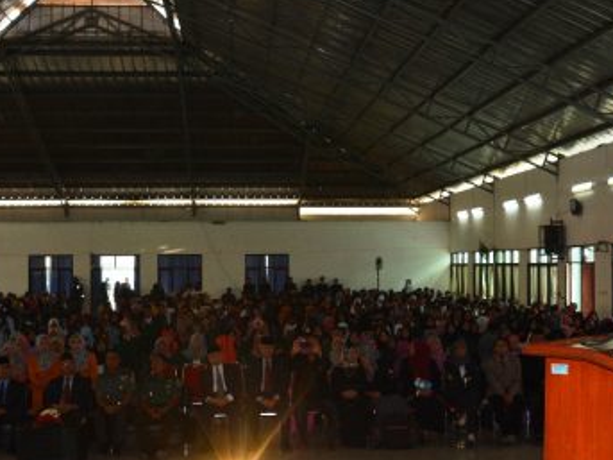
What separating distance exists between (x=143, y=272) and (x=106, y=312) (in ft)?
55.7

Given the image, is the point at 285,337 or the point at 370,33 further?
the point at 370,33

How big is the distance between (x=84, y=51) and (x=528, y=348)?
25.3 meters

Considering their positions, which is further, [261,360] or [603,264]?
[603,264]

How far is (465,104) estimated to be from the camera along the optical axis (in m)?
19.2

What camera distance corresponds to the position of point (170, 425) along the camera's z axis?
9.48m

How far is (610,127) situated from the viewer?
17.2 metres

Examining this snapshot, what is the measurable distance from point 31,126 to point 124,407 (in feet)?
67.9

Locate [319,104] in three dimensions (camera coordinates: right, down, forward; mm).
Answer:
(346, -3443, 25436)

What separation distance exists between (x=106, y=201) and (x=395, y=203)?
10.4 metres

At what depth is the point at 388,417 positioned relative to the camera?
389 inches

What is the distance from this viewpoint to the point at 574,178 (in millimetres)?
19425

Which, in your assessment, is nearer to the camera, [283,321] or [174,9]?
[283,321]

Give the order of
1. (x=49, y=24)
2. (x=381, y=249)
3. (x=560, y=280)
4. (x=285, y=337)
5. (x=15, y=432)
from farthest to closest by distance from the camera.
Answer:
1. (x=381, y=249)
2. (x=49, y=24)
3. (x=560, y=280)
4. (x=285, y=337)
5. (x=15, y=432)

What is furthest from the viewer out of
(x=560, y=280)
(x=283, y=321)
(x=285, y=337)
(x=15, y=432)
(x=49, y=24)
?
(x=49, y=24)

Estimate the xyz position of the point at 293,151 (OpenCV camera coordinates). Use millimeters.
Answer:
(-410, -2580, 30305)

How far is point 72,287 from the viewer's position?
29.3 m

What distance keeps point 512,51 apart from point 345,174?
1730 cm

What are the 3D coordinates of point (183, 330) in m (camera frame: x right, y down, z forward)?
(-1.88, 1.53, 13.98)

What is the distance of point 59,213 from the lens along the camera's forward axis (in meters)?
32.7

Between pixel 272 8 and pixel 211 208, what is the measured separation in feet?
51.6

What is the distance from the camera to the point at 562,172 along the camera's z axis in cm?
2024

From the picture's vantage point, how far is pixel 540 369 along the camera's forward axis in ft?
35.1
